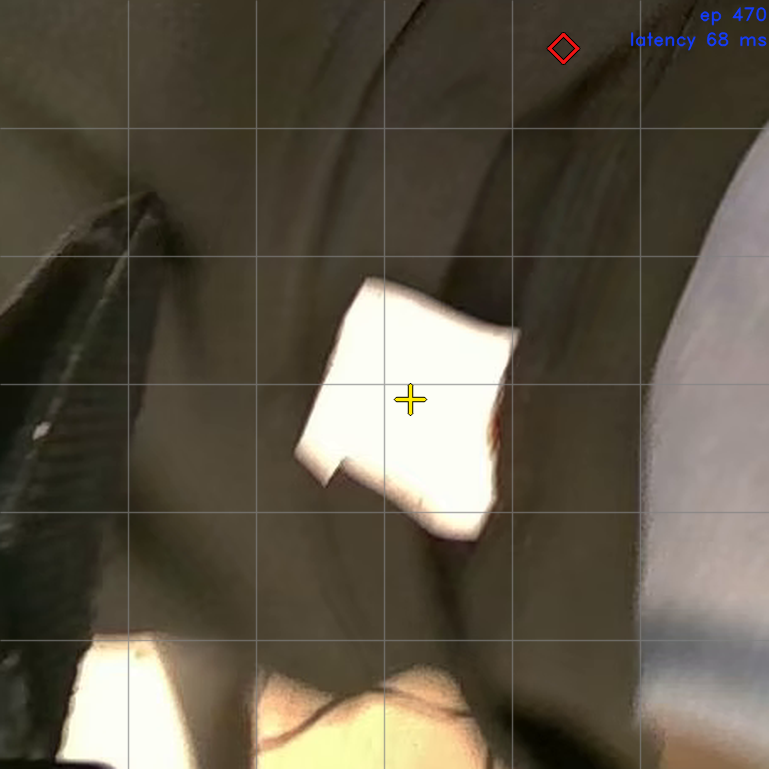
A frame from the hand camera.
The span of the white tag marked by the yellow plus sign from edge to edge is 2.1 cm.
